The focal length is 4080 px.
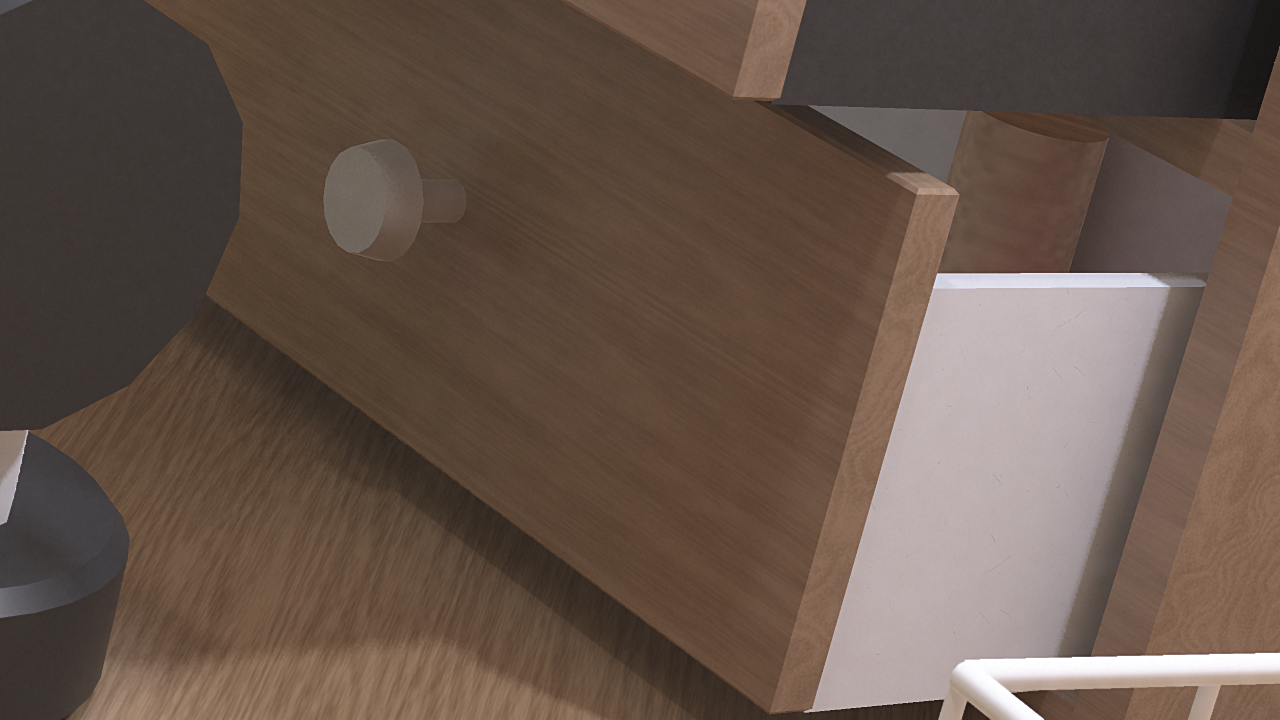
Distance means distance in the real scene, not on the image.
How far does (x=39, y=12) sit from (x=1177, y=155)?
26.9 cm

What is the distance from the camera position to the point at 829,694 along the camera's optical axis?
0.869 metres

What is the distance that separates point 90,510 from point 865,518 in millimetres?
160

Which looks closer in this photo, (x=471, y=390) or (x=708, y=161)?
(x=708, y=161)

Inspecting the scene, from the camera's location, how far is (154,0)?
3.385 ft

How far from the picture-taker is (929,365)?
846 mm

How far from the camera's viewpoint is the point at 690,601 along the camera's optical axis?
0.875 m

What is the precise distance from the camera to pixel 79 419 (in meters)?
0.961

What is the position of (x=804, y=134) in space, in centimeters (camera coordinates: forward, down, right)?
(84.5, -4.7, 3.4)

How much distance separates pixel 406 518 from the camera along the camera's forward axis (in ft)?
3.128

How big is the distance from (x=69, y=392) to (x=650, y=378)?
0.158 metres

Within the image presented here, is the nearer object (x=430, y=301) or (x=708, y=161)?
(x=708, y=161)

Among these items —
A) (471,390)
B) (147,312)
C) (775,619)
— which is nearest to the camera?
(147,312)

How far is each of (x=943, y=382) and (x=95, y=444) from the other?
214 millimetres

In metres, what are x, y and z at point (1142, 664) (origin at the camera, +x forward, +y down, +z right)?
(0.629, 0.047, 0.077)

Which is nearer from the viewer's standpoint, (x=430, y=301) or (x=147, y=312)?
(x=147, y=312)

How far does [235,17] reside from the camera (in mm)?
1004

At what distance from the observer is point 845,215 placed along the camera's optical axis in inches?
32.91

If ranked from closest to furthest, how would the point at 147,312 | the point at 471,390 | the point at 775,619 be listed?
the point at 147,312, the point at 775,619, the point at 471,390

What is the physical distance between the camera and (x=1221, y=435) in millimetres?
875

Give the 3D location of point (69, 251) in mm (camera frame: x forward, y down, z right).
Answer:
(758, -20, -106)

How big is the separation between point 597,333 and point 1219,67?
147 mm

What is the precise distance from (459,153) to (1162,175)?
197 mm
